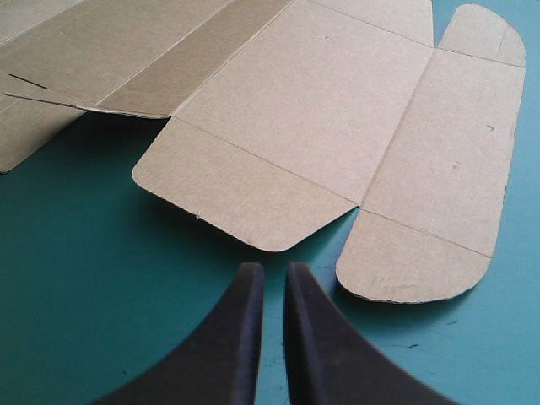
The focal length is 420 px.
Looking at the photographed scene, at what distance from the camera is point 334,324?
8.6 cm

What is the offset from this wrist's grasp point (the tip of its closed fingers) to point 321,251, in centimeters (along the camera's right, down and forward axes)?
(3.6, 1.6, 17.5)

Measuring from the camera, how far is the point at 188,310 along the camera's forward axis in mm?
271

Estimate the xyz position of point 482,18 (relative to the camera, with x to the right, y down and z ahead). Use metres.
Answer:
(0.272, -0.210, 0.538)

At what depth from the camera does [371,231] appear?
31.1 centimetres

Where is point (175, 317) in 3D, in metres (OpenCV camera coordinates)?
(-0.059, 0.086, 0.267)

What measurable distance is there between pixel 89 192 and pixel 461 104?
35.8 centimetres

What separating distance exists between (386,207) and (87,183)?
24.1 cm

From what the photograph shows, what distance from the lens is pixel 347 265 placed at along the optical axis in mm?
286

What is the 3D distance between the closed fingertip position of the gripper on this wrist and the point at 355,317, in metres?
0.17

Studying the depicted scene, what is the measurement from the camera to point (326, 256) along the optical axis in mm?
295

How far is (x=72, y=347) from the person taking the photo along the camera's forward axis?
0.25 meters

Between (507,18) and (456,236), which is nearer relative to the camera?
(456,236)

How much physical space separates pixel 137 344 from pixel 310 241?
13.2cm

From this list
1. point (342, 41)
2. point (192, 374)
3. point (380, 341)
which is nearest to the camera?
point (192, 374)

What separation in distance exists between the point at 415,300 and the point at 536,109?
267 millimetres

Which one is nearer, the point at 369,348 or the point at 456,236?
the point at 369,348

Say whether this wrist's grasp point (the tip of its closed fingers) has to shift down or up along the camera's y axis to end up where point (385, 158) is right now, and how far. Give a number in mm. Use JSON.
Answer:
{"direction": "up", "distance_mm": 54}

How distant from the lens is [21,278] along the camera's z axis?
285 mm

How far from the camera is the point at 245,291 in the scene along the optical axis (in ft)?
0.32

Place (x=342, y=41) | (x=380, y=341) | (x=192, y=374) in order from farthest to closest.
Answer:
(x=342, y=41) → (x=380, y=341) → (x=192, y=374)

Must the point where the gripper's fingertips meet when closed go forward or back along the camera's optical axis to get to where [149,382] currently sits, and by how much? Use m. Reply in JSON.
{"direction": "back", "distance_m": 0.058}

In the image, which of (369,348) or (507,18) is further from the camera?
(507,18)

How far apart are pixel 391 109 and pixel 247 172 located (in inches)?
6.78

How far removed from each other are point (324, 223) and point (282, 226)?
1.27 inches

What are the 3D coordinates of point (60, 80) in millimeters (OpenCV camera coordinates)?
(-199, -98, 401)

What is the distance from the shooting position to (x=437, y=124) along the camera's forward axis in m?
0.40
